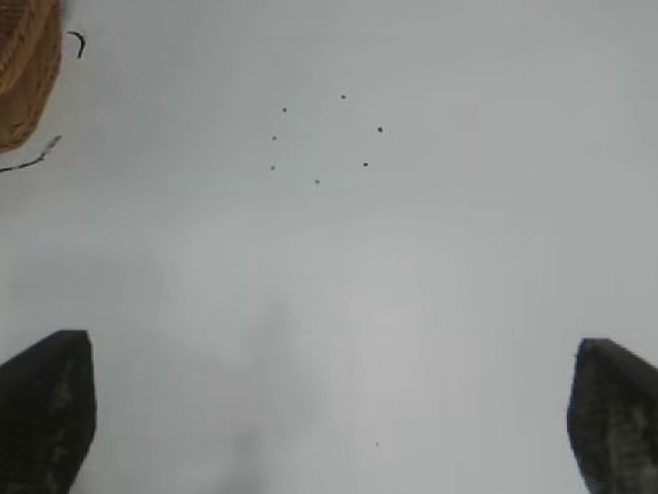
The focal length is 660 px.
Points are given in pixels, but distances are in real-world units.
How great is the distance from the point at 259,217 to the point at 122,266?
91 mm

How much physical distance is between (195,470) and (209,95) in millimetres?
279

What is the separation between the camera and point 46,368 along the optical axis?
103 millimetres

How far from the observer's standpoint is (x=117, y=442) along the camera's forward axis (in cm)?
35.2

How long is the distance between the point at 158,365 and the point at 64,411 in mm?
274

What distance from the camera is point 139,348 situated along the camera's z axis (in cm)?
38.2

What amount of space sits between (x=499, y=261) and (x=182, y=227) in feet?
0.667

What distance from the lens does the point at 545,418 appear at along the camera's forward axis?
352 millimetres

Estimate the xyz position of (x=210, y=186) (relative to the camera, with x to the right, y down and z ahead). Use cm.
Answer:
(-8.1, -4.1, 44.9)

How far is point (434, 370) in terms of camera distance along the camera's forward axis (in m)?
0.369

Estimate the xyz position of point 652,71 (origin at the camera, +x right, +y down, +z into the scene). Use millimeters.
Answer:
(249, -135, 501)

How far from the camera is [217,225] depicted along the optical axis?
1.412ft

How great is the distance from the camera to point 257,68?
516 mm

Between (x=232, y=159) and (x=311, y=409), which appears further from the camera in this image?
(x=232, y=159)

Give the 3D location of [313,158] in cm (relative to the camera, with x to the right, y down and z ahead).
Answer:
(-1.1, -6.3, 46.1)

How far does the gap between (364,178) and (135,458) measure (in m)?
0.223

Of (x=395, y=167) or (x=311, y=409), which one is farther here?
(x=395, y=167)

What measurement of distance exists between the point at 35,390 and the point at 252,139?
386mm

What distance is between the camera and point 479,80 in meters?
0.501

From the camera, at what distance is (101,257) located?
0.419 m
